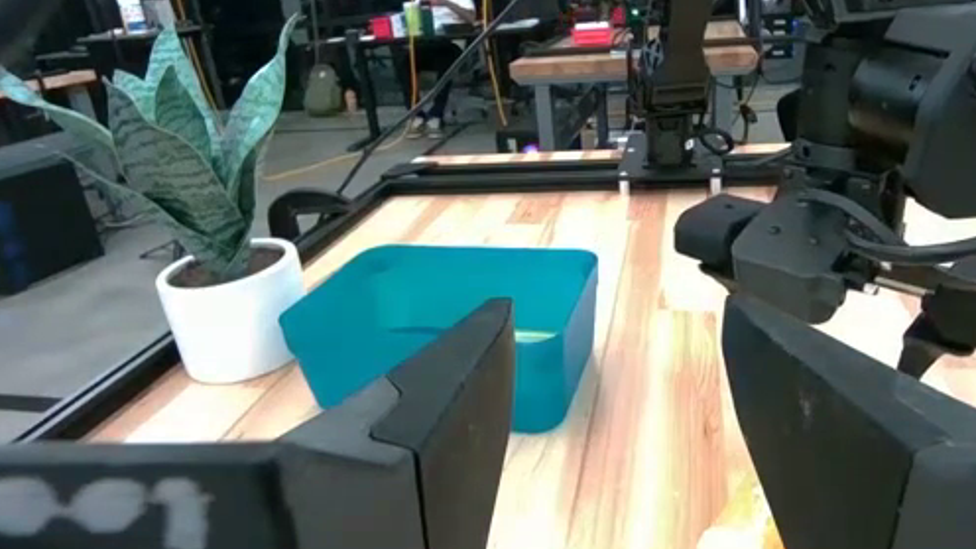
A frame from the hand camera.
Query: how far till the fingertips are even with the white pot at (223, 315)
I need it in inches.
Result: 11.4 in more.
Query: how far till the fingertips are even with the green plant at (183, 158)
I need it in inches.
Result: 11.0 in more.
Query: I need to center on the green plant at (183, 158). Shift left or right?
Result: Left, as far as I can tell.
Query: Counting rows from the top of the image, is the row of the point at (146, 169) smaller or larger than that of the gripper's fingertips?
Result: The row number is smaller for the point at (146, 169).
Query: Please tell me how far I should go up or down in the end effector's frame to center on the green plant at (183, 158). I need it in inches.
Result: The gripper should go 1.8 in down.
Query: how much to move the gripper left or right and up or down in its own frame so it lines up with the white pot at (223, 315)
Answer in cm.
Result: Move the gripper 24.8 cm left and 15.9 cm down.
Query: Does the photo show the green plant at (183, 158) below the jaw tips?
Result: No.
